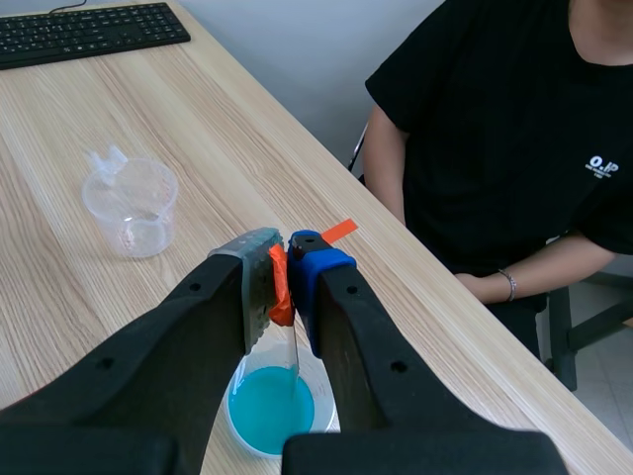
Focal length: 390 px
1. For this image, determine the depth of the spot at (268, 32).
33.1 inches.
2. For this image, determine the depth of the spot at (536, 427).
17.1 inches.
3. For this image, determine the depth of the spot at (276, 156).
23.6 inches.
4. For this image, determine the depth of the spot at (300, 47).
34.2 inches.
5. For this image, determine the depth of the spot at (323, 117).
39.9 inches.
6. For this image, determine the depth of the spot at (354, 104).
38.7 inches.
7. What's the distance from my viewpoint to the spot at (7, 279)?
16.1 inches.
8. How far does the spot at (268, 32) sit from the spot at (300, 47)?
3.0 inches.
